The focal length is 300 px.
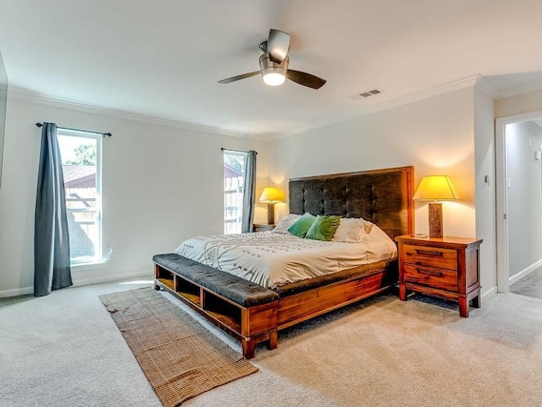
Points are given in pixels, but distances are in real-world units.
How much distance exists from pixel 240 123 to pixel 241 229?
6.39 feet

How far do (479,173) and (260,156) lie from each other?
150 inches

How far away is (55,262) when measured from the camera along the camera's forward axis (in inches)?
155

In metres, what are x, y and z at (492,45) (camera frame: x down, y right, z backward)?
(-1.35, 1.89, -2.57)

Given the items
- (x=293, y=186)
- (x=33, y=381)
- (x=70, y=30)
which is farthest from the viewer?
(x=293, y=186)

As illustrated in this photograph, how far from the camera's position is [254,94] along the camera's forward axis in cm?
382

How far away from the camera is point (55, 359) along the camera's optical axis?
2.24 metres

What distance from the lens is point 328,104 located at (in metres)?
4.15

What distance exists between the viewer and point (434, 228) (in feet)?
11.2

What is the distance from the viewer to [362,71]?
122 inches

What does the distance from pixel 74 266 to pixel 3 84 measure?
8.15 feet

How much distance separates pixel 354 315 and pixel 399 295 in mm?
838

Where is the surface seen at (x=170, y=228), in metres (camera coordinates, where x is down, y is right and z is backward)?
(0.41, -1.65, -5.03)

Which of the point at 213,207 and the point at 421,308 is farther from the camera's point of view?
the point at 213,207

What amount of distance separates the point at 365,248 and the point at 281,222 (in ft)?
5.68

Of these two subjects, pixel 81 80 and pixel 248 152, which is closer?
pixel 81 80

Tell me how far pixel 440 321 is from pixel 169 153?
437cm

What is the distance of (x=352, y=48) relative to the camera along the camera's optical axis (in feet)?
8.62

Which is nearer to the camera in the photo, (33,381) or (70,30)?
(33,381)

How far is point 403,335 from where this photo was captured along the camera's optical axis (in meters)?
2.55

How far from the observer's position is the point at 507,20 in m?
2.21

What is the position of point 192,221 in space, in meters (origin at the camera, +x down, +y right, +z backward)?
(0.31, -1.35, -5.27)

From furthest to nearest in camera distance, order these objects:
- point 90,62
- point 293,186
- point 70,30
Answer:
point 293,186, point 90,62, point 70,30
